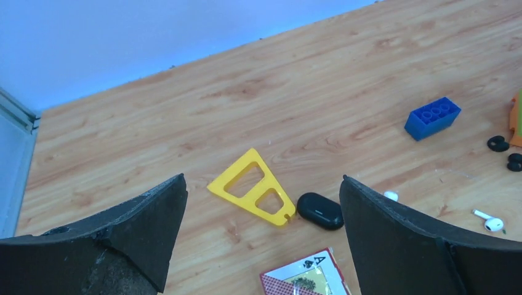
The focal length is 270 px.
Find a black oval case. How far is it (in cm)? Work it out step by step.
Position in the image: (317, 209)
Edges: (315, 223), (327, 198)
Size in pixels = sqrt((327 - 315)**2 + (223 - 198)**2) = 28 px
Physical size ~ 3.7 cm
Depth = focal length * physical size / size in pixels = 270 * 3.7 / 28 = 35.7 cm
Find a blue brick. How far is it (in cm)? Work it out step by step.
Position in the image: (432, 118)
Edges: (426, 105), (438, 131)
Size in pixels = sqrt((438 - 426)**2 + (131 - 105)**2) = 29 px
Physical size ~ 4.5 cm
Depth = focal length * physical size / size in pixels = 270 * 4.5 / 29 = 41.9 cm
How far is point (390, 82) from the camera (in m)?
0.496
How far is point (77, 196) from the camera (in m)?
0.435
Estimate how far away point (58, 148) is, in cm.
50.3
